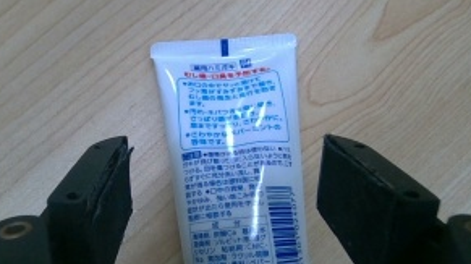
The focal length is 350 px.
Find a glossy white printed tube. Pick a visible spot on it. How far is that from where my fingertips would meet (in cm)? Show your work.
Where the fingertips would meet: at (220, 147), depth ≈ 11.2 cm
Glossy white printed tube: at (225, 78), depth ≈ 13.9 cm
Ahead = object depth − fingertip depth = 13.9 − 11.2 = 2.7 cm
Right of the fingertips ≈ 0.4 cm
Down from the fingertips ≈ -2.7 cm
Straight-line distance = √(ahead² + right² + down²) = √(2.7² + 0.4² + (-2.7)²) = 3.8 cm
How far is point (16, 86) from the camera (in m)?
0.153
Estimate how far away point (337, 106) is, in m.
0.152
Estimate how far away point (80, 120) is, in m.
0.151
